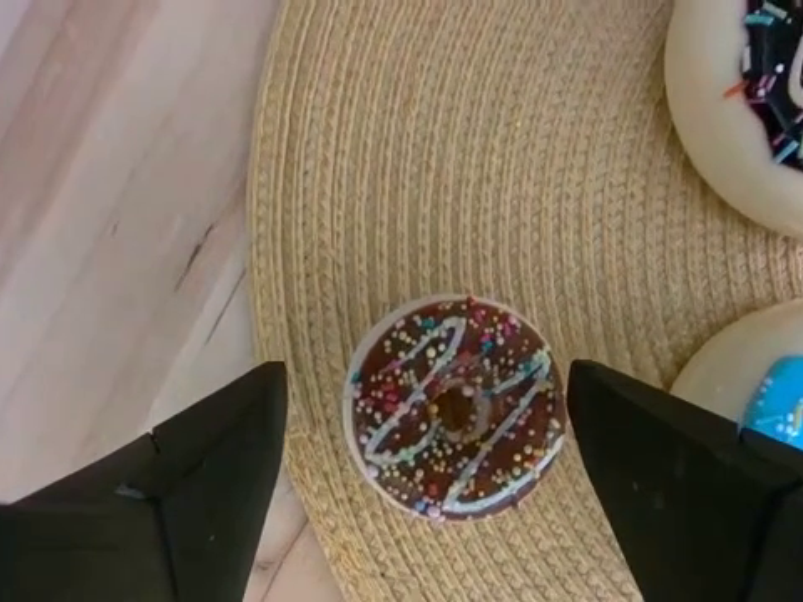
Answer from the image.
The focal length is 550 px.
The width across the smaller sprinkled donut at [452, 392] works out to four centimetres.
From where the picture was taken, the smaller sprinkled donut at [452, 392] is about eleven centimetres away.
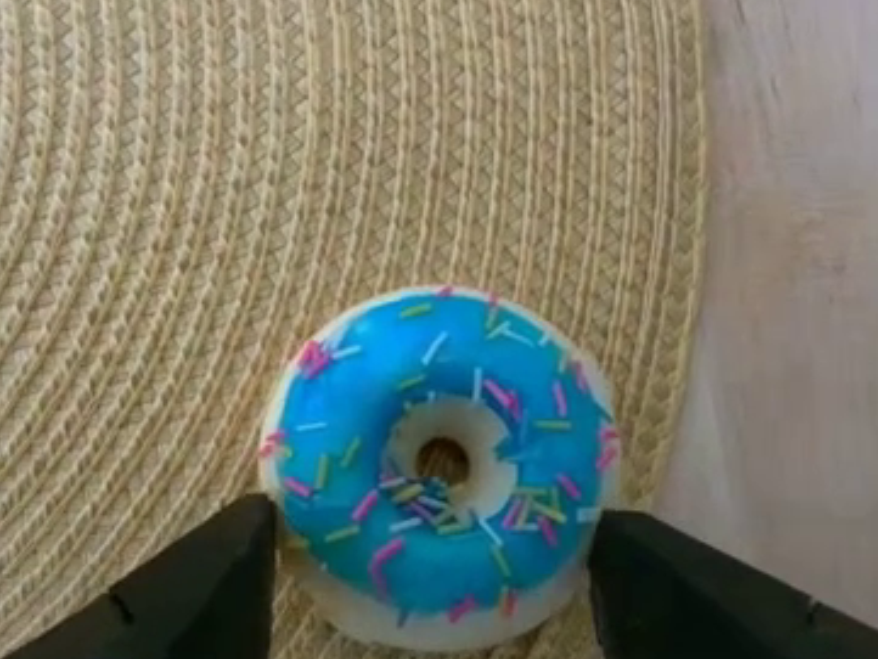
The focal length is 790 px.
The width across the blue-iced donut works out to five centimetres.
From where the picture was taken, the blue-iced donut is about ten centimetres away.
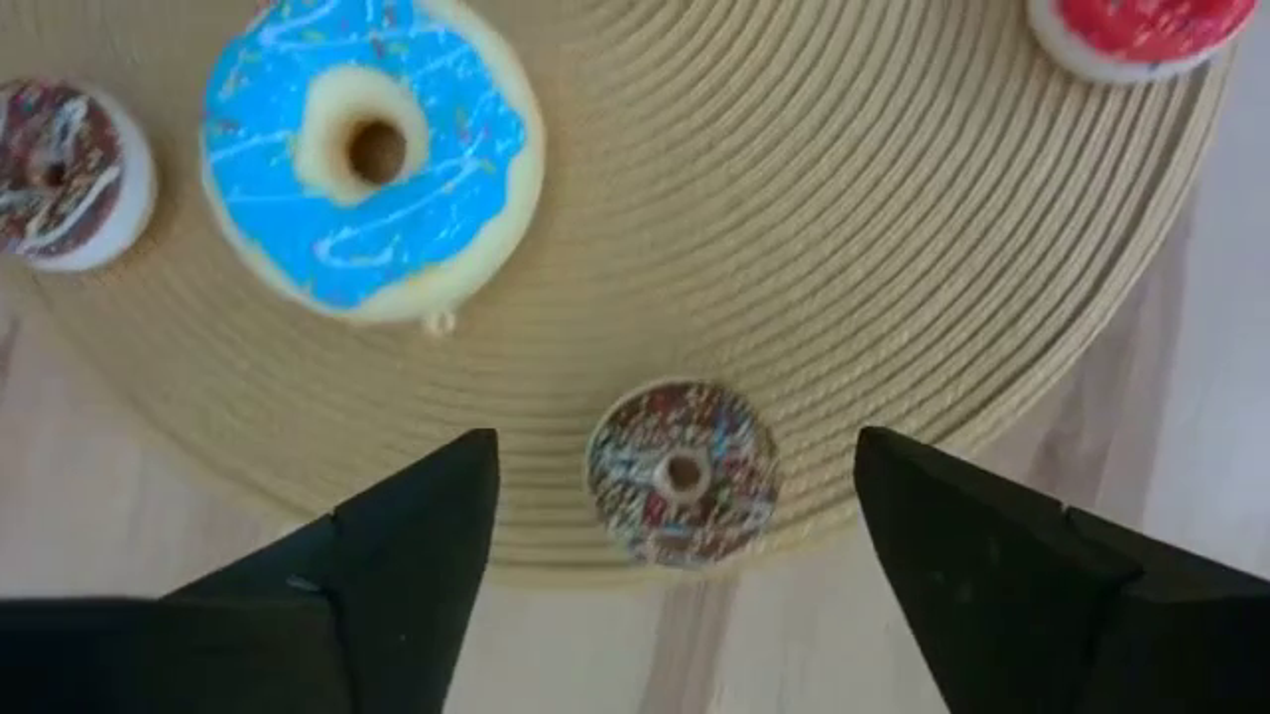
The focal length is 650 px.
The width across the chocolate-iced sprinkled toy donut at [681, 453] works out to five centimetres.
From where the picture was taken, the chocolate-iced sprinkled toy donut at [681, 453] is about fifteen centimetres away.
